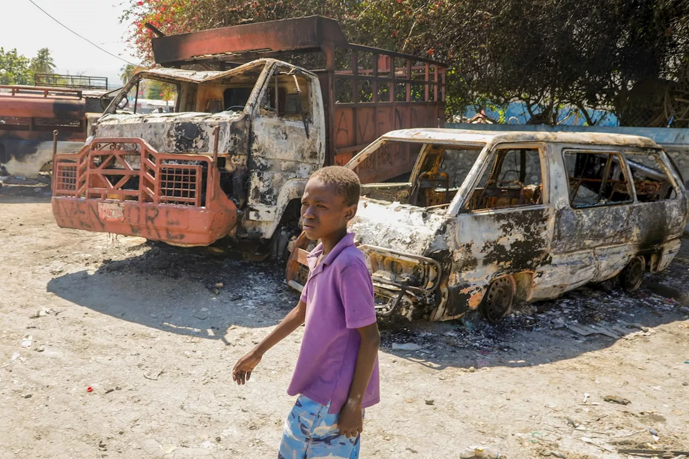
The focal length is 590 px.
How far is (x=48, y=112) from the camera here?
1173cm

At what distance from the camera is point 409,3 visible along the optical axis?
11711 millimetres

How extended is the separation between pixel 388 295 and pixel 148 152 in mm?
2675

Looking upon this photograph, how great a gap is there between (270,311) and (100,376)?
1699mm

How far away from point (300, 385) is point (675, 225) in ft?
18.4

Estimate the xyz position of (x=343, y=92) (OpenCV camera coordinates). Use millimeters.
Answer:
(-18, -1807, 7824)

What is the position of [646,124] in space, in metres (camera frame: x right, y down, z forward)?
(5.14, -1.79, 10.08)

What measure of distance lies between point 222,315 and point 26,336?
1.49 meters

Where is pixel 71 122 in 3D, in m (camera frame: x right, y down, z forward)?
(-5.53, -2.17, 11.98)

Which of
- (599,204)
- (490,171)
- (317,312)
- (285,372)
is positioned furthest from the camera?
(490,171)

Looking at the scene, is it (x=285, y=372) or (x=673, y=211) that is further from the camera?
(x=673, y=211)

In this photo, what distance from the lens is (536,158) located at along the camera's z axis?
313 inches

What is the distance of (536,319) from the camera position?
5234 mm

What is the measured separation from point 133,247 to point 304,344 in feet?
18.8

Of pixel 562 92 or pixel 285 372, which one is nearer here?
pixel 285 372

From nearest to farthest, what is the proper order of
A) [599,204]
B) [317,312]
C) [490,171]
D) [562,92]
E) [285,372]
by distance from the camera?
[317,312]
[285,372]
[599,204]
[490,171]
[562,92]

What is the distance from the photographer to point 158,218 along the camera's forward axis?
17.7 feet

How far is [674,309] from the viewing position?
576cm

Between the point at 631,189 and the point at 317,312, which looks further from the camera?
the point at 631,189

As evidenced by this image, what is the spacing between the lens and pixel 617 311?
561cm

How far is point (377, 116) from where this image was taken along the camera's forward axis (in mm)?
8102

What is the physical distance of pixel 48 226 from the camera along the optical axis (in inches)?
334

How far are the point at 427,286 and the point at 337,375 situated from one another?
243 centimetres
